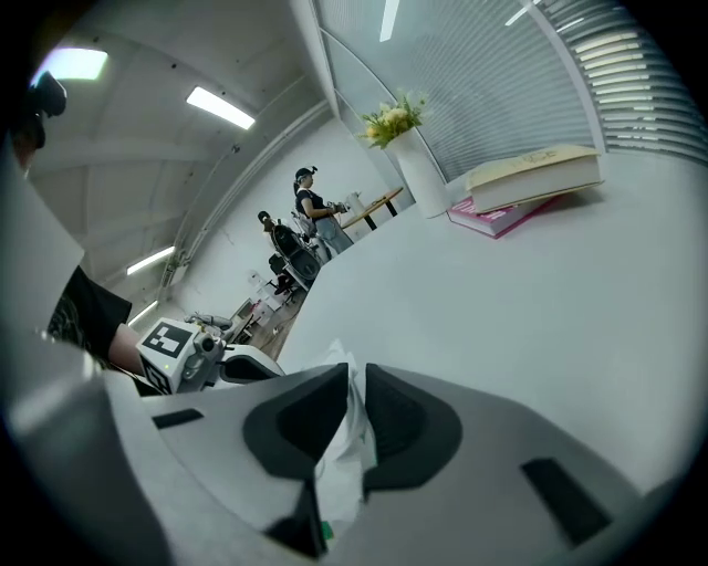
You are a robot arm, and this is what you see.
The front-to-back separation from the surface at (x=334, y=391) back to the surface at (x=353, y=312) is twenty-two centimetres.
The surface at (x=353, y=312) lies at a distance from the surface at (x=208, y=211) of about four hundred eighty-six centimetres.
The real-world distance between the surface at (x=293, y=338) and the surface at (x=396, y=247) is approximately thirty-five centimetres.
